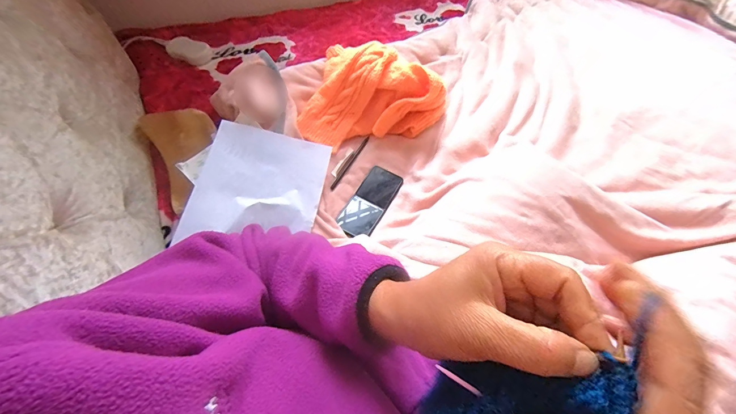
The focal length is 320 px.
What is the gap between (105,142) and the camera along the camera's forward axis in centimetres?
53.5

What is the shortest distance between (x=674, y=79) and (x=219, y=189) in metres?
1.147

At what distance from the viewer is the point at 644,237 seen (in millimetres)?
590

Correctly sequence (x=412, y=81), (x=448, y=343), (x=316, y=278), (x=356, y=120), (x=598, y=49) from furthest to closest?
(x=598, y=49) > (x=356, y=120) > (x=412, y=81) > (x=316, y=278) > (x=448, y=343)

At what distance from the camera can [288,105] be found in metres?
0.661

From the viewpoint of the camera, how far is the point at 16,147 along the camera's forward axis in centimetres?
34.6

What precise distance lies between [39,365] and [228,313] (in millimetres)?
118

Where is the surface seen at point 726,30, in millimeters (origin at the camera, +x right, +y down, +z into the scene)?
(1039, -512, 933)

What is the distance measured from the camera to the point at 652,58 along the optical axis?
0.888m

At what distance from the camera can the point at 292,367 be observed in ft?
0.731

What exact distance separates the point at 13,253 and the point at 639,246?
2.885 feet

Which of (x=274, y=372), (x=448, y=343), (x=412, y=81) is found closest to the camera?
(x=448, y=343)

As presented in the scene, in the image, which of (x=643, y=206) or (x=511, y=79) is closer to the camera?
(x=643, y=206)

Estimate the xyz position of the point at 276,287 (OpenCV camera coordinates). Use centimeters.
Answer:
(-7.8, 6.9, 27.5)

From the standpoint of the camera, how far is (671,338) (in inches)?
5.40

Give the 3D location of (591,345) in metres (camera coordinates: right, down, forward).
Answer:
(0.108, 0.067, 0.156)

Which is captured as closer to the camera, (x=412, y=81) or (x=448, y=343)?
(x=448, y=343)

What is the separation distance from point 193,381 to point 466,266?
14.9 cm

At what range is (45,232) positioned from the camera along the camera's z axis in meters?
0.333

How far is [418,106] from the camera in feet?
2.205

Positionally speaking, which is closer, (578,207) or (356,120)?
(578,207)

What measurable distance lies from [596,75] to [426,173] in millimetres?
598

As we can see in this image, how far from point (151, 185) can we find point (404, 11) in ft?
2.894
